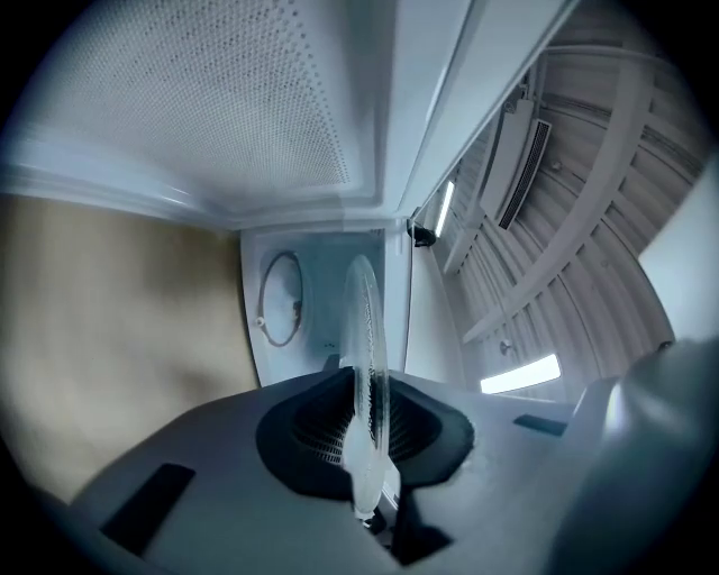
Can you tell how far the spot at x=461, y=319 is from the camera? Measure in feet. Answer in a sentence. The photo places the spot at x=461, y=319 at a depth of 10.2 ft.
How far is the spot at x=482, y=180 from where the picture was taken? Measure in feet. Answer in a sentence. Along the camera's viewing axis, the spot at x=482, y=180 is 6.7 ft out.
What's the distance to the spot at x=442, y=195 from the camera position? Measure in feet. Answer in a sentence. The spot at x=442, y=195 appears at a camera distance of 11.0 ft.
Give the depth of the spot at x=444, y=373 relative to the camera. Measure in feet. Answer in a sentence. The spot at x=444, y=373 sits 8.5 ft from the camera.
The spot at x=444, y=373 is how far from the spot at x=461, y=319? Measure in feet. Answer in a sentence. The real-world distance between the spot at x=461, y=319 and the spot at x=444, y=373 is approximately 3.8 ft.
